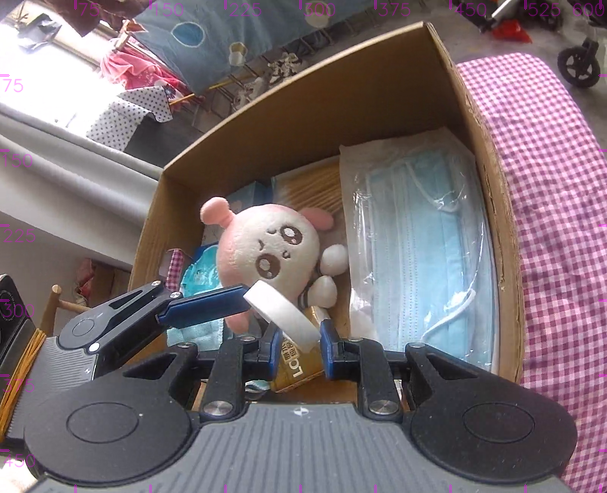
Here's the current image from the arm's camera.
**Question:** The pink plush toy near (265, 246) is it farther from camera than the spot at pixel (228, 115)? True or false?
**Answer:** false

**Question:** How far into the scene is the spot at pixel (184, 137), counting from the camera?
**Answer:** 54.8 inches

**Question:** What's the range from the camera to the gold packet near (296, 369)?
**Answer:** 8.7 inches

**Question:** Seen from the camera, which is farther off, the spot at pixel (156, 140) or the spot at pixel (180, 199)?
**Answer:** the spot at pixel (156, 140)

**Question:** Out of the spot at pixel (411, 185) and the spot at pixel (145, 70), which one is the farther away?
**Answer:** the spot at pixel (145, 70)

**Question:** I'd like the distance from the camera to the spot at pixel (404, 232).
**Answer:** 8.1 inches

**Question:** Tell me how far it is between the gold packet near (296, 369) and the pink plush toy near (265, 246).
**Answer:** 4.0 inches

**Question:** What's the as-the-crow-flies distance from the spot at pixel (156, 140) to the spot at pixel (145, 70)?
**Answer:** 29.8 inches

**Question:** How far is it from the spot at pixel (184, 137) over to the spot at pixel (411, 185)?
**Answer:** 60.0 inches

